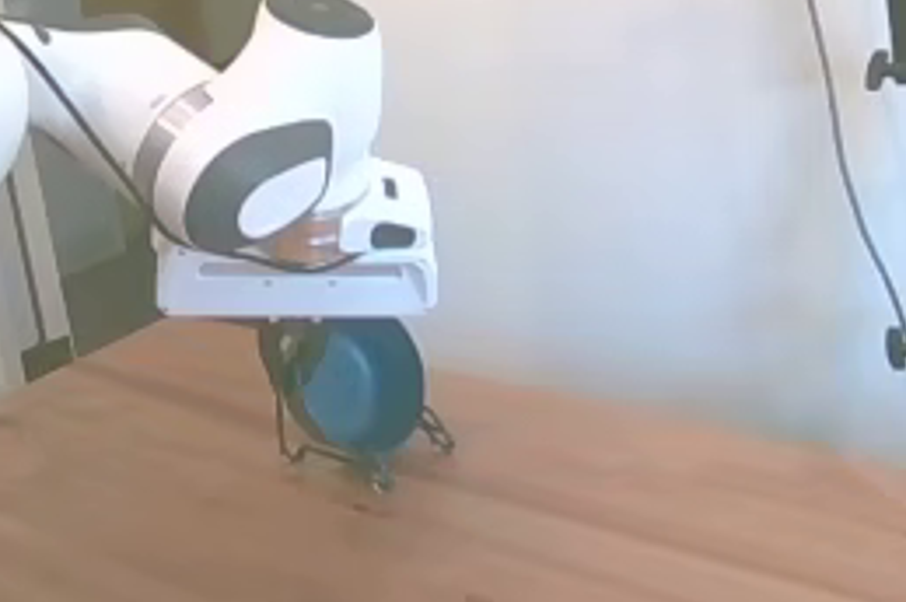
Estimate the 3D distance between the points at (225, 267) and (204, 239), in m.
0.151
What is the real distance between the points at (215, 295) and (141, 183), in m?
0.177
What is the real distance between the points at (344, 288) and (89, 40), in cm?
25.9
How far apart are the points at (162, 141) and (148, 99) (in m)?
0.032
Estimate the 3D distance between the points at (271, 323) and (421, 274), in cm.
11.8
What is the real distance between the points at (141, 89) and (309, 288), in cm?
21.9
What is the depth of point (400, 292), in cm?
97.4
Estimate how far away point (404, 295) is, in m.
0.977
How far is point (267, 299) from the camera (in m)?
0.967
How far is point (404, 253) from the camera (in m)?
0.940
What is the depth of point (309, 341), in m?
1.007
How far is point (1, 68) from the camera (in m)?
0.626
